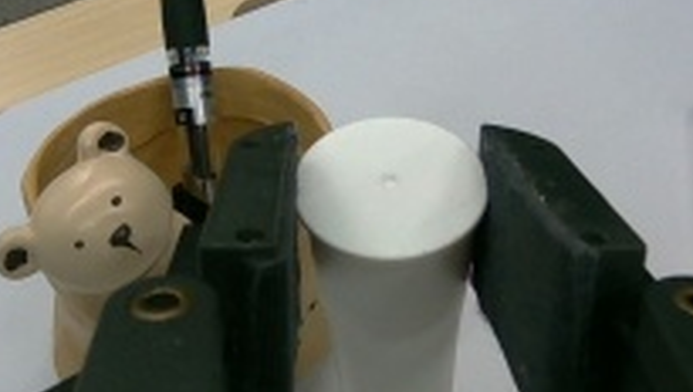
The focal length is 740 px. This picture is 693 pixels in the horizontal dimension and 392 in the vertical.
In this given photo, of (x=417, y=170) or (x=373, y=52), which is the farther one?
(x=373, y=52)

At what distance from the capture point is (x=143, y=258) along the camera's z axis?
14.3cm

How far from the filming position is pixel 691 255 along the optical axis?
258mm

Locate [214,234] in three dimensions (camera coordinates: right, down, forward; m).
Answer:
(-0.014, 0.004, 0.077)

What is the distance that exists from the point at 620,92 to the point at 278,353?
0.905 ft

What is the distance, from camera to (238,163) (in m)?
0.092

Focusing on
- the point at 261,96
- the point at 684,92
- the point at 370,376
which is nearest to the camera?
the point at 370,376

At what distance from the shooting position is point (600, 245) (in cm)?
7.4

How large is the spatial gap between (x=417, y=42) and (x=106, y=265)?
0.234 meters

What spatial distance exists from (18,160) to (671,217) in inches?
9.85

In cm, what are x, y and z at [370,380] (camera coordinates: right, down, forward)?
(0.4, 2.9, 12.1)

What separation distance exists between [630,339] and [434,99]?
24.6 cm

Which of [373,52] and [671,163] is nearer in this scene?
[671,163]

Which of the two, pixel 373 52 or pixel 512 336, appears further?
pixel 373 52

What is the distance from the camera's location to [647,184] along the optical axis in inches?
11.04

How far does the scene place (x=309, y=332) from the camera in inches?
8.04

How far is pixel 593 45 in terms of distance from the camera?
34.0cm

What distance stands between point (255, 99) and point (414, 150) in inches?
4.12

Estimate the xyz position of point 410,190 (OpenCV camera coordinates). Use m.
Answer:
(0.009, -0.001, 0.100)

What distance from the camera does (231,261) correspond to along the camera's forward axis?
0.244 ft

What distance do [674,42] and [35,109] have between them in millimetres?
291

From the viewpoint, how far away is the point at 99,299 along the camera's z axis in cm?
15.6

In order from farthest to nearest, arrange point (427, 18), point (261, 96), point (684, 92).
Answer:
point (427, 18) → point (684, 92) → point (261, 96)
